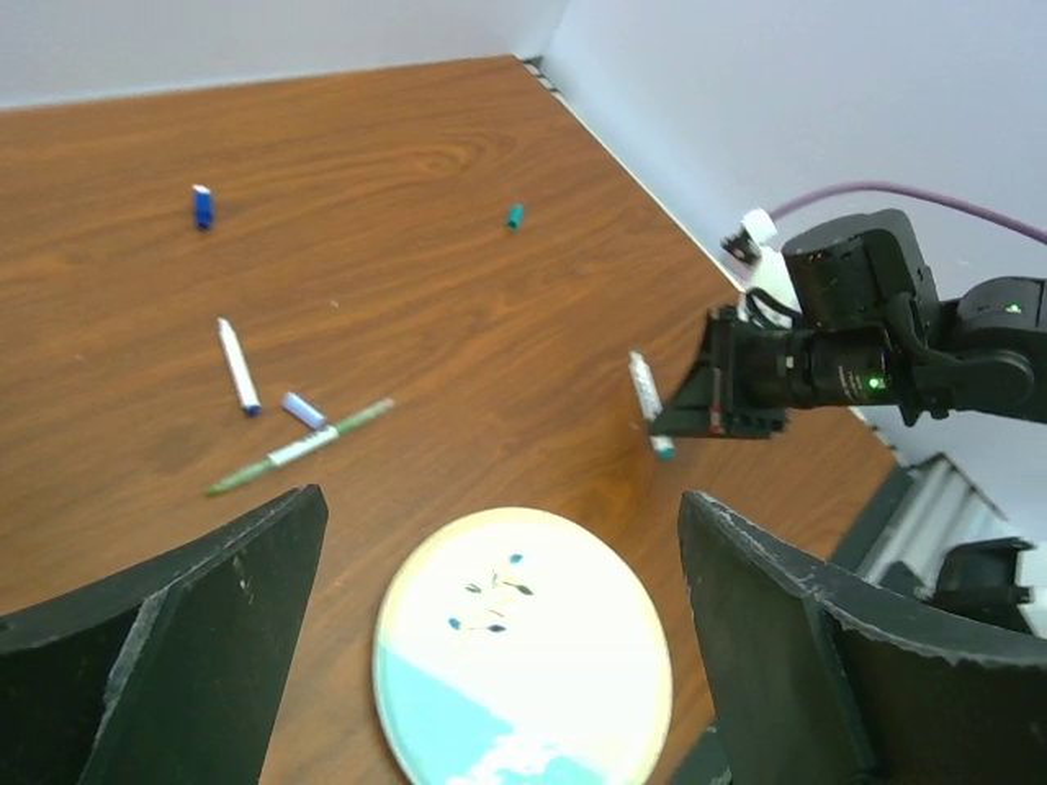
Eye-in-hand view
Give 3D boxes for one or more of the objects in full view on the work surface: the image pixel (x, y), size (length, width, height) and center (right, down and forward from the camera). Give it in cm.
blue marker cap: [202, 195], [3.3, 1.2, 1.6], [-26.1, -14.9, 51.9] cm

